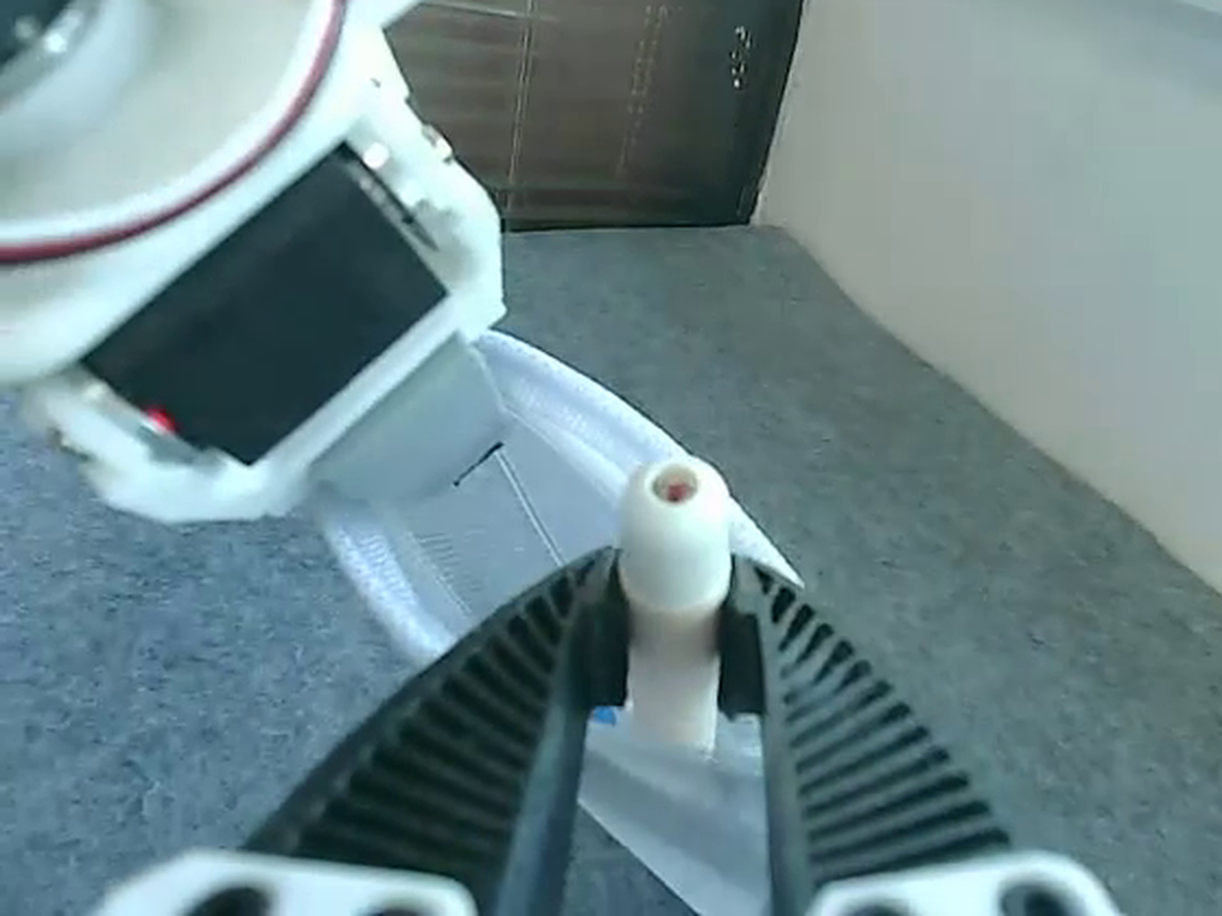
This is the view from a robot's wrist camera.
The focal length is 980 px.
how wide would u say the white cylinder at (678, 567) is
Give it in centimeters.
Roughly 1.1 centimeters.
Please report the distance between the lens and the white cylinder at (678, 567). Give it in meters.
Looks like 0.115 meters.
